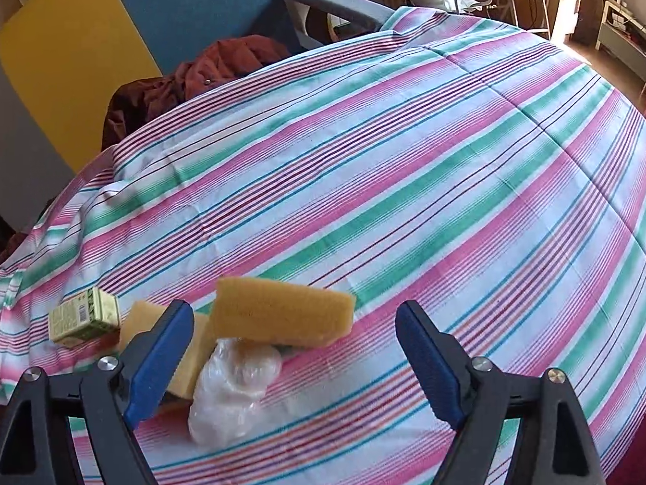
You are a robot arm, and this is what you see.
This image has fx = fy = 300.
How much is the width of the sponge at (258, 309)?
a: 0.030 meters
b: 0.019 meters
a
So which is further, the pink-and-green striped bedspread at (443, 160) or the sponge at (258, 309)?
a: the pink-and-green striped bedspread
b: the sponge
a
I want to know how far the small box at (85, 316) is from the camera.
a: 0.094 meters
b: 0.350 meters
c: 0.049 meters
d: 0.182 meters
d
